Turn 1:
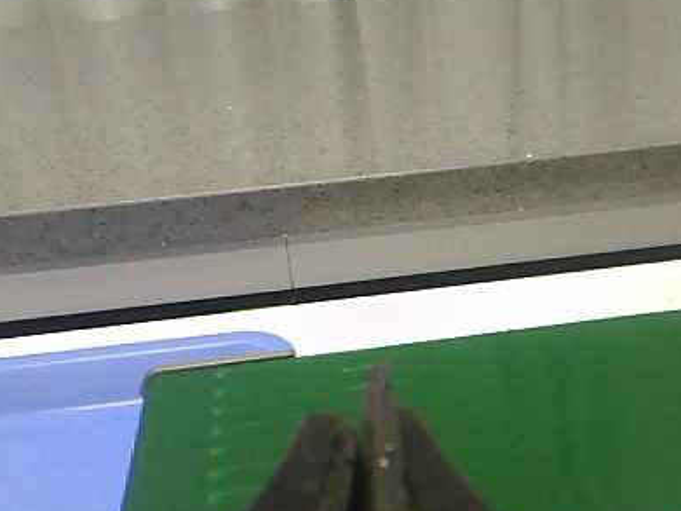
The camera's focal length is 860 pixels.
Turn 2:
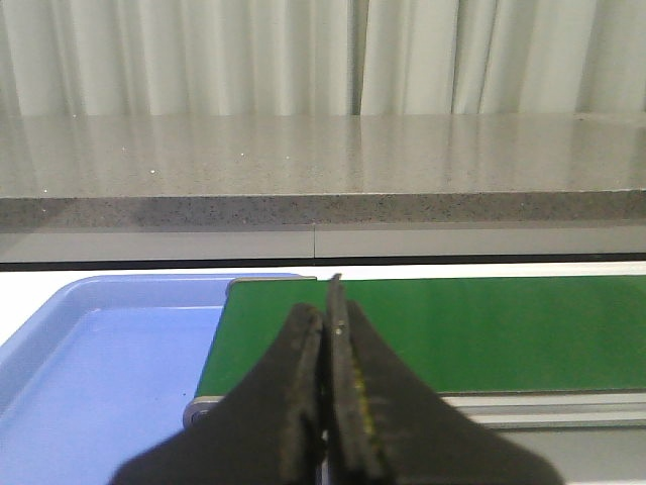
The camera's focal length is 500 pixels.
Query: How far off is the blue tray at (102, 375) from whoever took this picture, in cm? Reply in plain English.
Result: The distance between the camera and the blue tray at (102, 375) comes out to 40.7cm.
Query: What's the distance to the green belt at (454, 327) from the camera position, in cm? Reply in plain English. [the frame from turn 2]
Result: From the lens, the green belt at (454, 327) is about 36.3cm away.
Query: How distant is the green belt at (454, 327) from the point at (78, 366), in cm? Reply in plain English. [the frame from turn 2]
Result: Measured point to point, the point at (78, 366) and the green belt at (454, 327) are 30.8cm apart.
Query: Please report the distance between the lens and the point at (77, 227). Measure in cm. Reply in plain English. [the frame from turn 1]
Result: The point at (77, 227) sits 56.5cm from the camera.
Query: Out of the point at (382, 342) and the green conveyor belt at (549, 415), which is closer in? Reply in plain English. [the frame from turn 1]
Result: Weighing the point at (382, 342) against the green conveyor belt at (549, 415) for camera distance, the nearer is the green conveyor belt at (549, 415).
